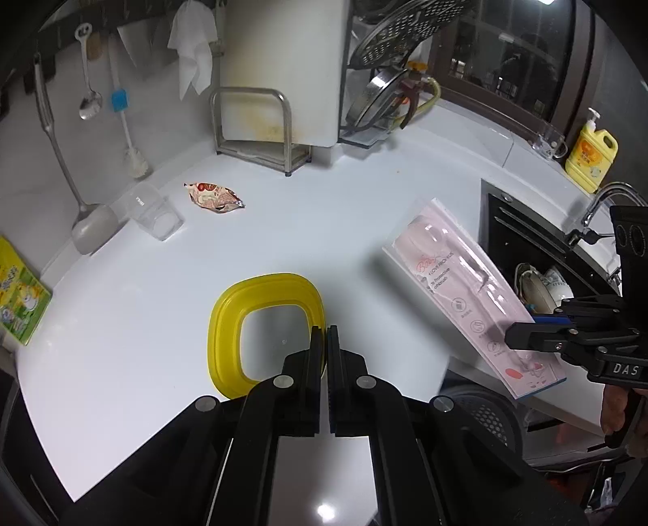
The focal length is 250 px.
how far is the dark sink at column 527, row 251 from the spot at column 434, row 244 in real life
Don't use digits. sixty-three centimetres
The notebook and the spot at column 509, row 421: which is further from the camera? not in this picture
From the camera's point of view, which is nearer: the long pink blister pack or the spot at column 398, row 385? the long pink blister pack
